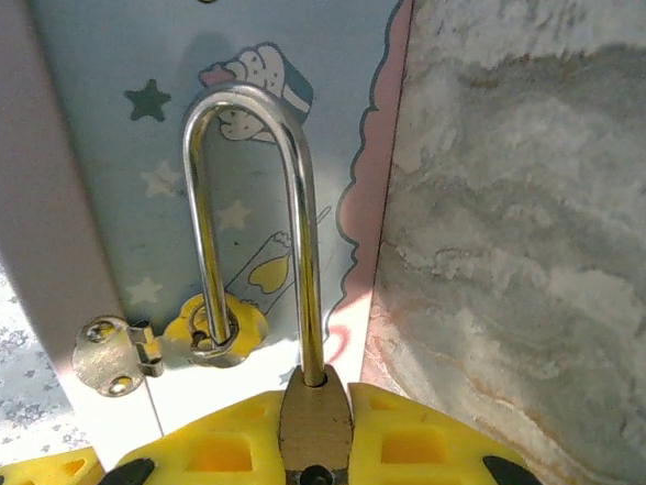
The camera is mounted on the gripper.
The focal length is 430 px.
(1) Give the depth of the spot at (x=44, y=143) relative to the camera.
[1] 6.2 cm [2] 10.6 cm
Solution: [1]
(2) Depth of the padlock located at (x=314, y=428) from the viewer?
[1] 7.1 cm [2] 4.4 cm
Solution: [1]
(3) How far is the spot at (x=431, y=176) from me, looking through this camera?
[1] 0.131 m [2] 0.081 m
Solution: [2]
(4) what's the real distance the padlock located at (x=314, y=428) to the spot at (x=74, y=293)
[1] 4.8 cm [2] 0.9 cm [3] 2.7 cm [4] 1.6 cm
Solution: [1]
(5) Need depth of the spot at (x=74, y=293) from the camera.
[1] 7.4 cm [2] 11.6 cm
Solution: [1]
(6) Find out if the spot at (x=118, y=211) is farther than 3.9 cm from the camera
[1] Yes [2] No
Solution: [1]
